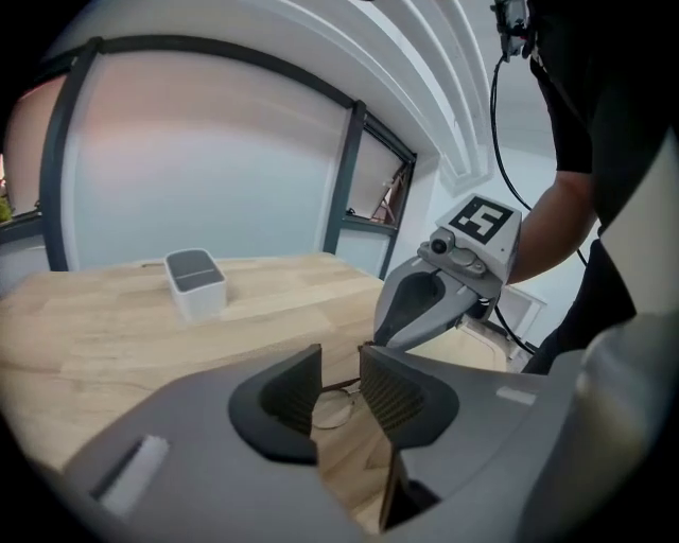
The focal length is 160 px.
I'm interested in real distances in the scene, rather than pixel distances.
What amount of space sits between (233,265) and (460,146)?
2350 millimetres

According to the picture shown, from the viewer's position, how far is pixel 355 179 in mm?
1326

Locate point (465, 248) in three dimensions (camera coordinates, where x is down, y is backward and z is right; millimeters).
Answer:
(-22, -143, 135)

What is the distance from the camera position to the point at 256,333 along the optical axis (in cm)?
23.8

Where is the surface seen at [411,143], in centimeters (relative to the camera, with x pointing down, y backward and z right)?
(-126.3, -126.8, 72.6)

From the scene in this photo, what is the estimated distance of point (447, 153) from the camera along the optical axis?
1428mm

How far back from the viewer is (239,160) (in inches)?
25.83

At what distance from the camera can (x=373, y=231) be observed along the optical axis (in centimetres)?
151.0

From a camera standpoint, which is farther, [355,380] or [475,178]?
[475,178]

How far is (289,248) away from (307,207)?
0.311 meters

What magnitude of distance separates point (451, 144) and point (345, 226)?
1.574 m

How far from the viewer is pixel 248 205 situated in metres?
0.790

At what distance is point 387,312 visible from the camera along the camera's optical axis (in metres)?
0.157

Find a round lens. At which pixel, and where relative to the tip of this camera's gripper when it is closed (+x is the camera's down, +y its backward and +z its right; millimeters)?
(332,408), offset (111, -43, -15)

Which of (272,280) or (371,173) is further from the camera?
(371,173)

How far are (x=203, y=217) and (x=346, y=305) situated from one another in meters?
0.843

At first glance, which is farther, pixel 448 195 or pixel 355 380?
pixel 448 195

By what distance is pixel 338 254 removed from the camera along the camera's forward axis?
1.363 metres
